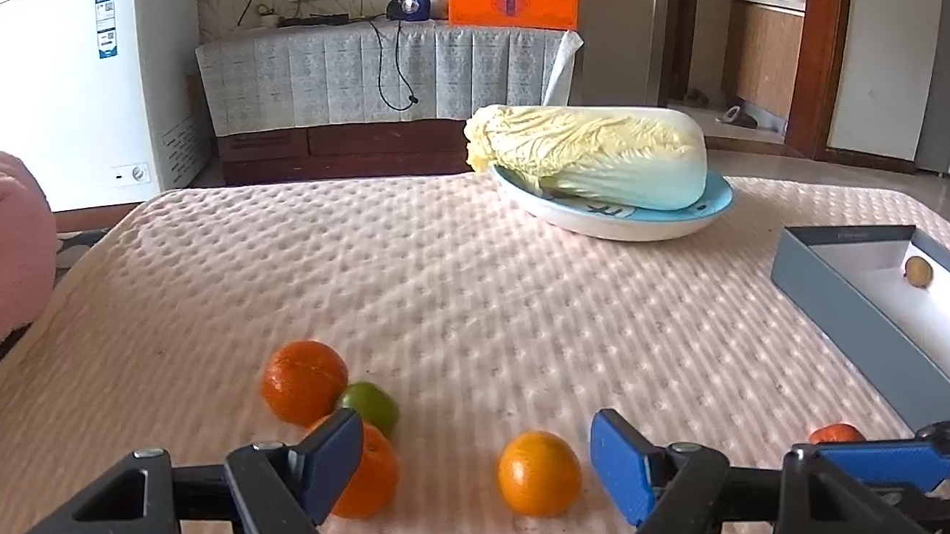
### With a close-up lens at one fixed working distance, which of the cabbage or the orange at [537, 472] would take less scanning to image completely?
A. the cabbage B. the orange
B

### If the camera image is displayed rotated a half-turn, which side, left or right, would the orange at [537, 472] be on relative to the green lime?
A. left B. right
A

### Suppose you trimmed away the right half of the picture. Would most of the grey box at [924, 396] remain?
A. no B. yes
A

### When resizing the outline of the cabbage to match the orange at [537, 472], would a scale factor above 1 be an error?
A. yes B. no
A

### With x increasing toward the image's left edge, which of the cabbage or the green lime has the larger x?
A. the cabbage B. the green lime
B

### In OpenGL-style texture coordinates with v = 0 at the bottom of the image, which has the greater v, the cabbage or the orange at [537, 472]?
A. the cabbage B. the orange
A

